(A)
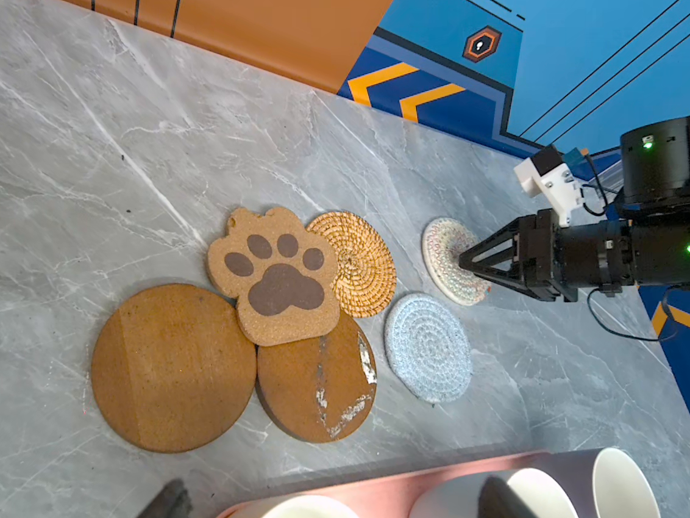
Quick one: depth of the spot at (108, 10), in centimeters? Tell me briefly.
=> About 40.8 centimeters from the camera.
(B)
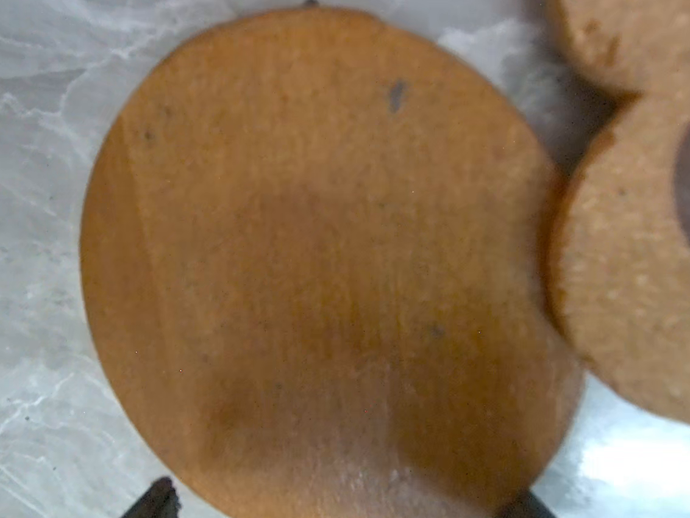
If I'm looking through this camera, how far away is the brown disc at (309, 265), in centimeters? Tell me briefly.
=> It's 8.2 centimeters away.
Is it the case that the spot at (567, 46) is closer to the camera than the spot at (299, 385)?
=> Yep.
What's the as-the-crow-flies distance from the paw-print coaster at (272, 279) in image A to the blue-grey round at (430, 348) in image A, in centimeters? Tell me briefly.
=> That's roughly 17.5 centimeters.
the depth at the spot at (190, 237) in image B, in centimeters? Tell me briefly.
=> 8.6 centimeters or so.
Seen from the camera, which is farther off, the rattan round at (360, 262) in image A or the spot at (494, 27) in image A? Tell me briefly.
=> I'd go with the spot at (494, 27) in image A.
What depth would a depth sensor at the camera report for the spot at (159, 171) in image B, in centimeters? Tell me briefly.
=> It's 8.4 centimeters away.
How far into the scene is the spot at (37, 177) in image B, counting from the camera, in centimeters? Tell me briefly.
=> Looks like 10.5 centimeters.
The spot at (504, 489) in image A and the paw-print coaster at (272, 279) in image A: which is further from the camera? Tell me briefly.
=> I think the paw-print coaster at (272, 279) in image A.
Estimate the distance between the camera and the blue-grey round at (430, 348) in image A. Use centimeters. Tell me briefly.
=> About 41.2 centimeters.
